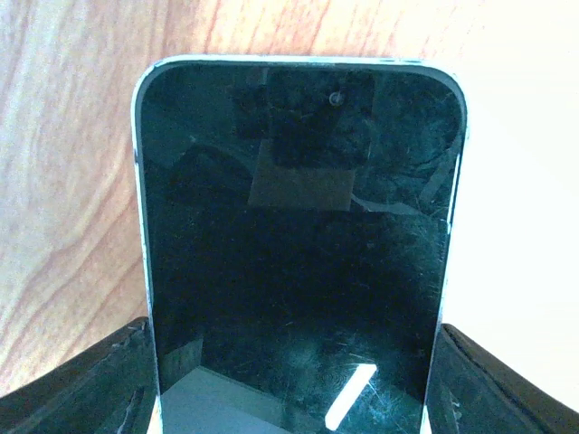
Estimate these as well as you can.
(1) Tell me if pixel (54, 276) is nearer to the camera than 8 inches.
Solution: yes
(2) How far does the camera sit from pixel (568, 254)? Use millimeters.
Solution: 91 millimeters
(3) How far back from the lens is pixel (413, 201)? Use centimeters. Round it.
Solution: 8 centimeters
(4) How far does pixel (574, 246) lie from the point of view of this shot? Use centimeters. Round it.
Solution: 9 centimeters
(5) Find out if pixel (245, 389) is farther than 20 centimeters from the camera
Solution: no
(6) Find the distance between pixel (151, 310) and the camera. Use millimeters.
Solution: 88 millimeters
